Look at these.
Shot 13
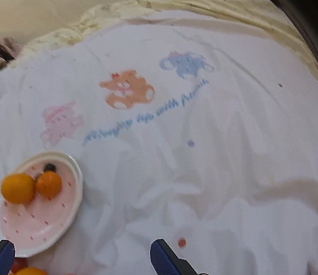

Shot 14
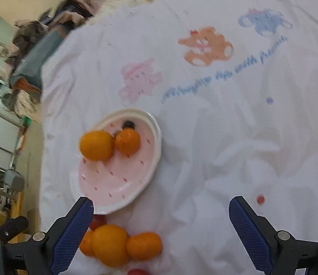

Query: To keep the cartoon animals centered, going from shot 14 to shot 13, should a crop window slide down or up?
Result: down
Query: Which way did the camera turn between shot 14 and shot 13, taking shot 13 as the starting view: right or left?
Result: left
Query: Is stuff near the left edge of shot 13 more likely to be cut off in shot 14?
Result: no
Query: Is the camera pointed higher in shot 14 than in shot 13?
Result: no
